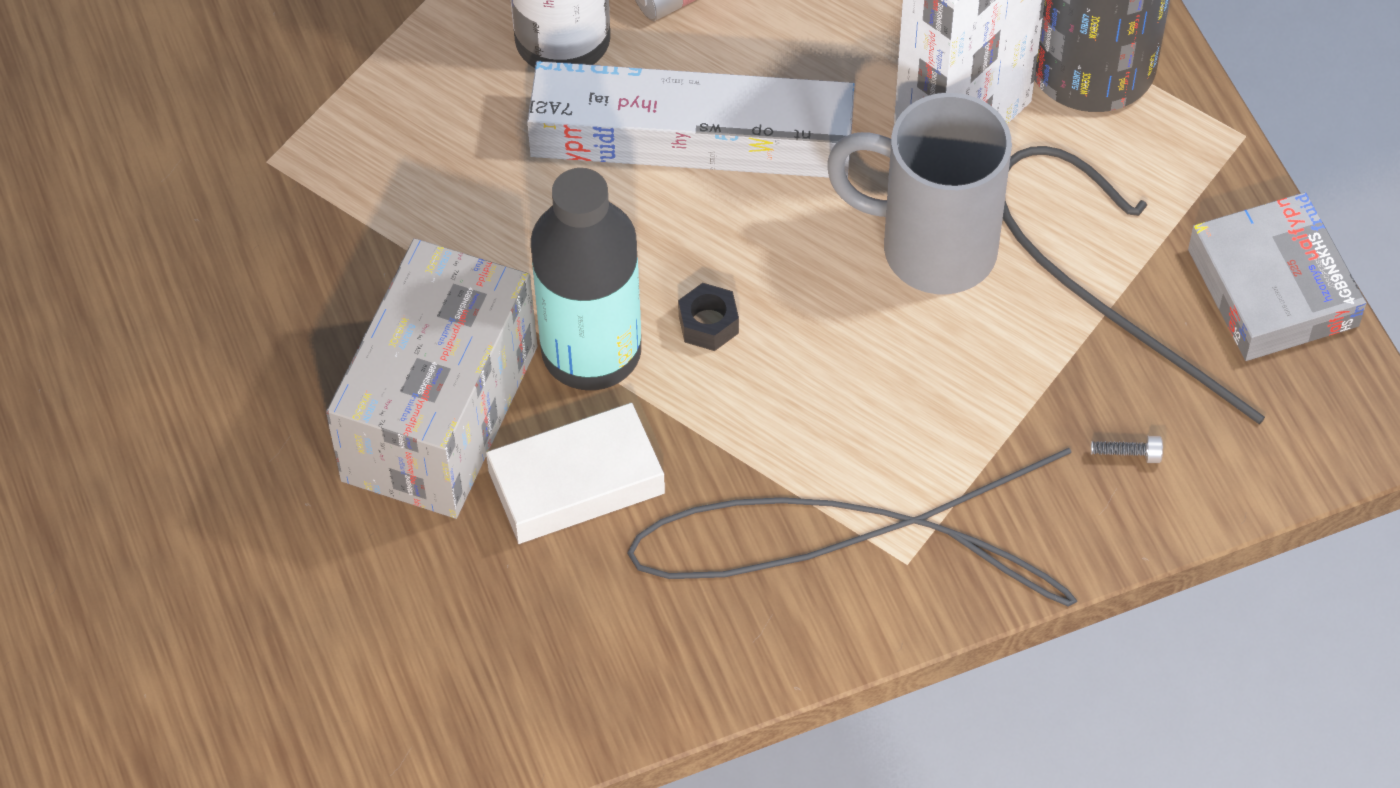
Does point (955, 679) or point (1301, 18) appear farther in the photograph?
point (1301, 18)

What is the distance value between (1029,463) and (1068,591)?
0.084 metres

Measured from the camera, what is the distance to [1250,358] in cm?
179.1

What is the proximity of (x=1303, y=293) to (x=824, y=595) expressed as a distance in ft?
1.080

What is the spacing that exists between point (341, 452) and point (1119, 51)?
0.509 metres

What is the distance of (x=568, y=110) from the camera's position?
1.844m

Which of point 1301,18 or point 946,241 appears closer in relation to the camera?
point 946,241

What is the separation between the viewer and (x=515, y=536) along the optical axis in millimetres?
1738

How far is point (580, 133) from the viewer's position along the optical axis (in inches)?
72.67

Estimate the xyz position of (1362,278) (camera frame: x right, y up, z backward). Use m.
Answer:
(0.608, 0.106, -2.879)

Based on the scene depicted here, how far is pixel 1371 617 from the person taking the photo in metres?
2.698

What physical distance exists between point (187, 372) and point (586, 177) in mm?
283

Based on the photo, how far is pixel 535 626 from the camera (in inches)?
67.28

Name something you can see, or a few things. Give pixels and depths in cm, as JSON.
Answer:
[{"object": "bottle", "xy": [586, 284], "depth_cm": 169.3}]

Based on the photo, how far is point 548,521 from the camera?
1.727 metres

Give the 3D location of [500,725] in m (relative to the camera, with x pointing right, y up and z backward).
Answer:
(-0.107, -0.177, -1.678)

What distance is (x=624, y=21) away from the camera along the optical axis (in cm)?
192.4

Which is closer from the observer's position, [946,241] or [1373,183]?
[946,241]
